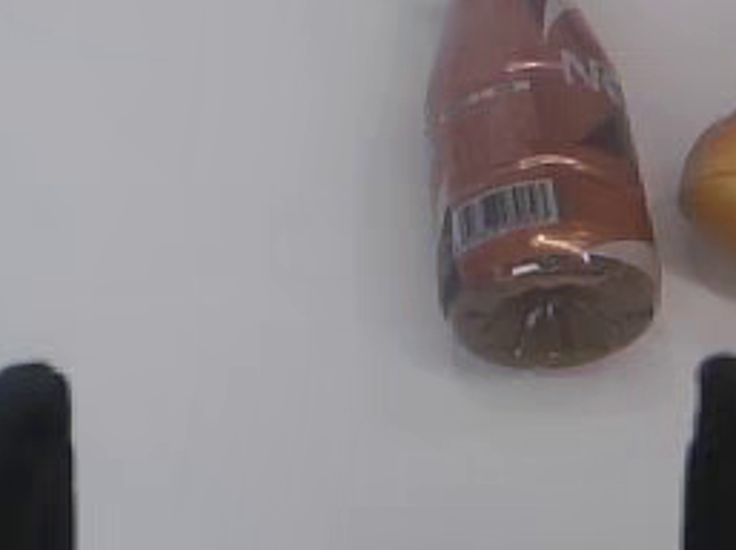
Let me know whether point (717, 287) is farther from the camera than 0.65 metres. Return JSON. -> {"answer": false}
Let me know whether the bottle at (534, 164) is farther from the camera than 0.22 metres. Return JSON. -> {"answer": true}
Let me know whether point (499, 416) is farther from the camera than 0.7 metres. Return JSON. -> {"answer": false}
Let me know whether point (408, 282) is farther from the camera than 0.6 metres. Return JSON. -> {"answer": false}
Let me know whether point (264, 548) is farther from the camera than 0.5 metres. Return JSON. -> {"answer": false}
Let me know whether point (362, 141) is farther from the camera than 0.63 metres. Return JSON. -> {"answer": false}
